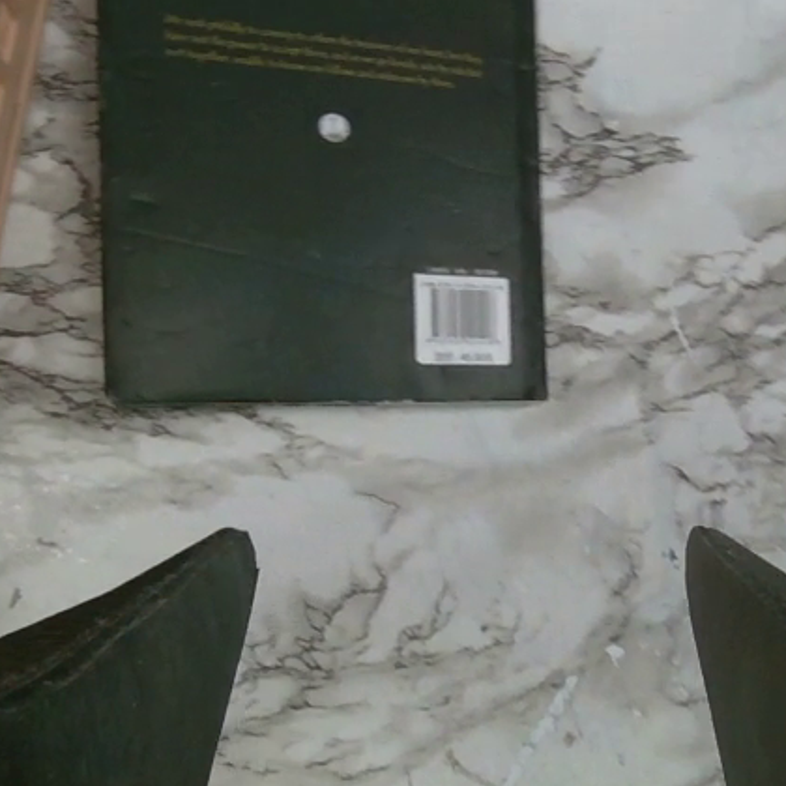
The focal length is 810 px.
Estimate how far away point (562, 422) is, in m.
0.32
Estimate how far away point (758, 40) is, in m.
0.36
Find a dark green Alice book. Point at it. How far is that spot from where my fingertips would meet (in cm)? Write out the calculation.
Where the fingertips would meet: pixel (467, 546), depth ≈ 14.9 cm
Dark green Alice book: pixel (326, 264), depth ≈ 27.5 cm
Ahead = object depth - fingertip depth = 27.5 - 14.9 = 12.6 cm
Right of the fingertips ≈ -5.4 cm
Down from the fingertips ≈ -8.0 cm
Straight-line distance = √(ahead² + right² + down²) = √(12.6² + (-5.4)² + (-8.0)²) = 15.9 cm
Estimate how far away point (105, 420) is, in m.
0.27
